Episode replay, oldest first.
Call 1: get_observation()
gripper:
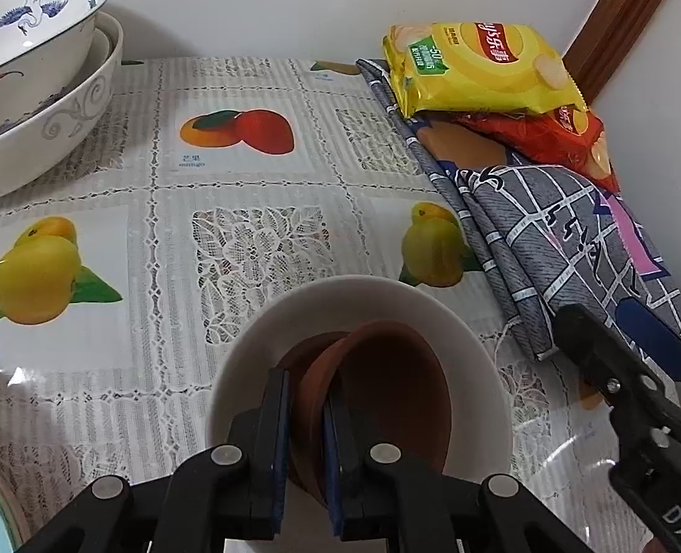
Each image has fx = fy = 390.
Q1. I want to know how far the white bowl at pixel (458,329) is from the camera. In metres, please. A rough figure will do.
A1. 0.16 metres.

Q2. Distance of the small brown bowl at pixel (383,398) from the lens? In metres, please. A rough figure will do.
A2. 0.14 metres.

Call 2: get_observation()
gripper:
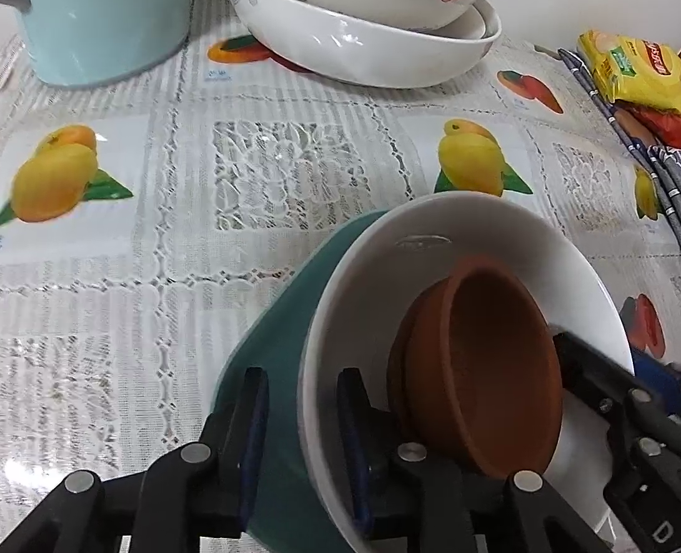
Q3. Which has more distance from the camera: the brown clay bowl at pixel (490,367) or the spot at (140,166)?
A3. The spot at (140,166).

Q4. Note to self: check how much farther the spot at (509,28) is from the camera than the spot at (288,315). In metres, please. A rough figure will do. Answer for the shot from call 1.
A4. 0.14 metres.

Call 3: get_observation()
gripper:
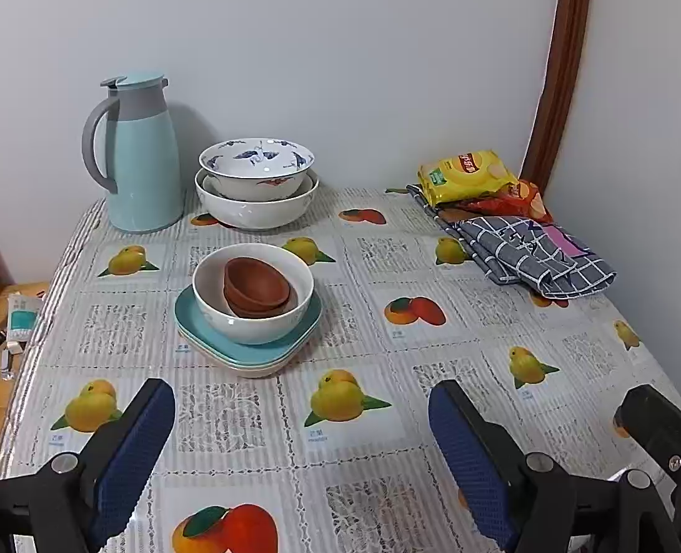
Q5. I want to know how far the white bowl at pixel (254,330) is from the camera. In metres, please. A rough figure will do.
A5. 0.34 metres.

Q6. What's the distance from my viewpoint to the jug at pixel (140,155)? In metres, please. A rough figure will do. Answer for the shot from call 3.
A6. 0.47 metres.

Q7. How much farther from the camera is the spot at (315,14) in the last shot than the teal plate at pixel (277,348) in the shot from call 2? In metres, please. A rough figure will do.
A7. 0.43 metres.

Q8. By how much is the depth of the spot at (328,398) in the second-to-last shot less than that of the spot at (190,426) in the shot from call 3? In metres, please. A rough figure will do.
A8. 0.21 metres.

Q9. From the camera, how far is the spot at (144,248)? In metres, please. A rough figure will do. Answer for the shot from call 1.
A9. 0.19 metres.

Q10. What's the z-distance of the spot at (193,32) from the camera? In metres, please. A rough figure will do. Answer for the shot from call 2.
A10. 0.23 metres.

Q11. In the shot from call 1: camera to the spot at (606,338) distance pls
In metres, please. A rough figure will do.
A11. 0.11 metres.

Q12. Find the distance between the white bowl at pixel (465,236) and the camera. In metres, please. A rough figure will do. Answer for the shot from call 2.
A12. 0.13 metres.

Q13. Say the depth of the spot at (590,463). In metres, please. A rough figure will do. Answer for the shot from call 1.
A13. 0.21 metres.

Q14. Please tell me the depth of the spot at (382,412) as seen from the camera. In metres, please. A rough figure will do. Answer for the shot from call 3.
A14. 0.35 metres.

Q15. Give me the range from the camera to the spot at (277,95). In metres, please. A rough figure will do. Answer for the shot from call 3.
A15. 0.61 metres.

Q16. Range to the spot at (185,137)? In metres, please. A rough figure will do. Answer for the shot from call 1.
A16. 0.24 metres.

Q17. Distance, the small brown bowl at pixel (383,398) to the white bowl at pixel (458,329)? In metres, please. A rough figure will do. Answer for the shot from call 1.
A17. 0.05 metres.

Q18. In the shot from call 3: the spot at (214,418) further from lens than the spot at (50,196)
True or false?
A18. False.

